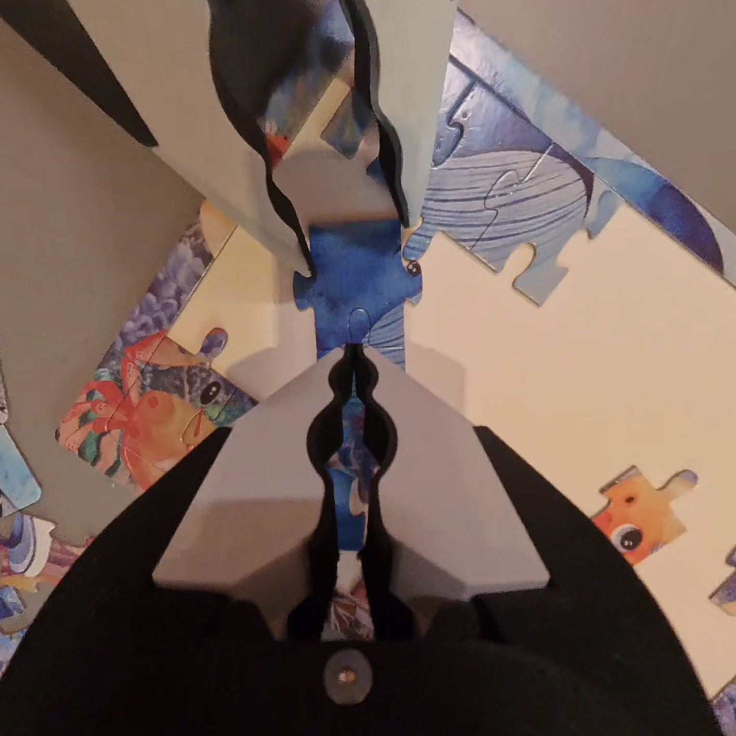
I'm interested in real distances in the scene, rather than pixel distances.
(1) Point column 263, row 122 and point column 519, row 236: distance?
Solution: 10.2cm
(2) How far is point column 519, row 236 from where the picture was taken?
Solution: 15.9cm
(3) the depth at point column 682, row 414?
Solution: 16.6cm
